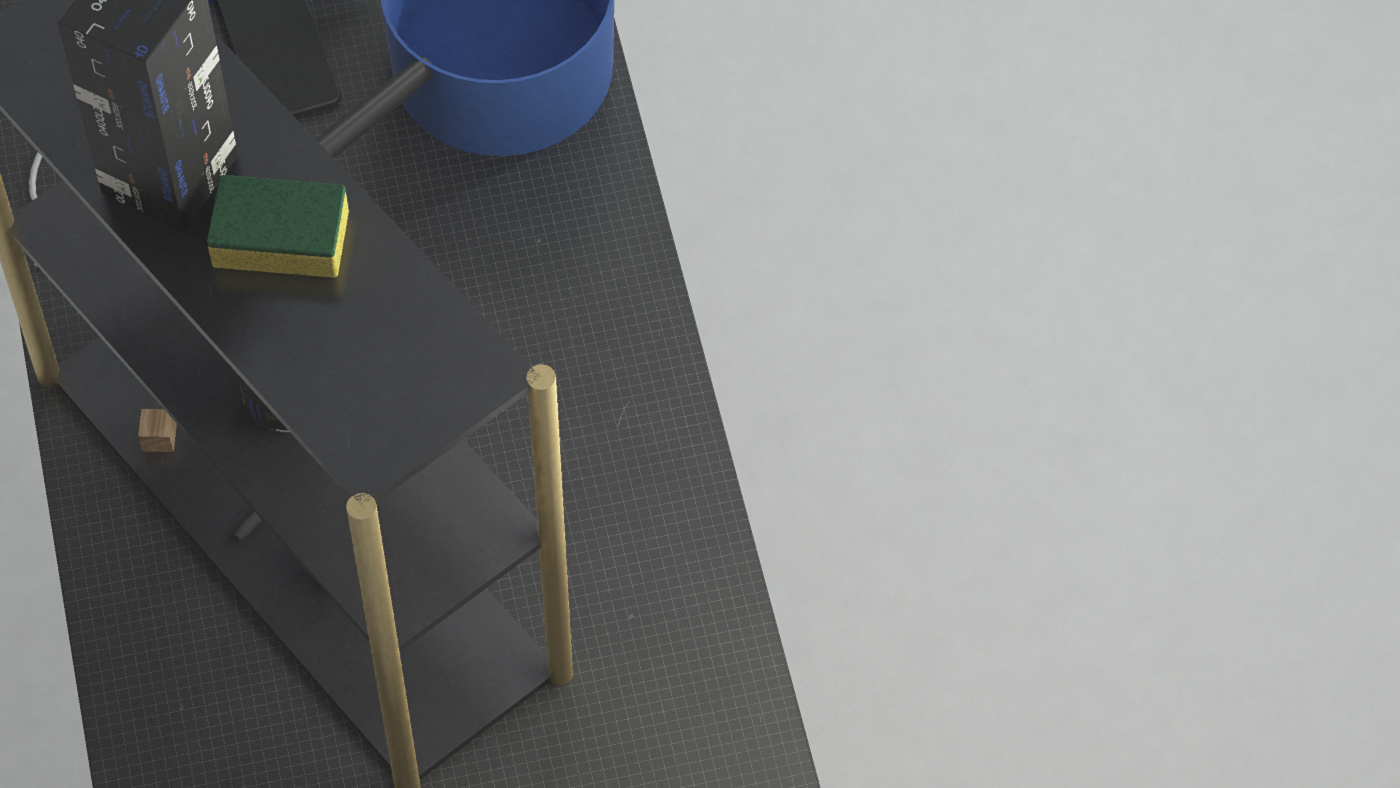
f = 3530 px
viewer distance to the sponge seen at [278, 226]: 2.42m
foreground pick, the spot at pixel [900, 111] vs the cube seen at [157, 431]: the cube seen at [157, 431]
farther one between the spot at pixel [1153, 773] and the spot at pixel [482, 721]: the spot at pixel [1153, 773]
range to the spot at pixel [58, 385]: 2.94m
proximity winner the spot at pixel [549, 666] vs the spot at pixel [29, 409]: the spot at pixel [549, 666]
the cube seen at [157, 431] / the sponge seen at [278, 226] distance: 0.51m
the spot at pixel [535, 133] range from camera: 3.04m
